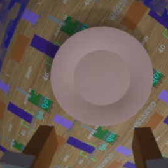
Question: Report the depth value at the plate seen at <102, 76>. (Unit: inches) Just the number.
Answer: 11.0

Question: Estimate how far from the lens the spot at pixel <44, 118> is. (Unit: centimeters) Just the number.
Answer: 32.5

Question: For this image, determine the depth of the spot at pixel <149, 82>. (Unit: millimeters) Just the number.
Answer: 261

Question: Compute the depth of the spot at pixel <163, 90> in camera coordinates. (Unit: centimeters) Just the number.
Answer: 27.8

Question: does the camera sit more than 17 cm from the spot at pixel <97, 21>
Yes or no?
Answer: Yes.

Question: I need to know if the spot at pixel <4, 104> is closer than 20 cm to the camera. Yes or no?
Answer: No.

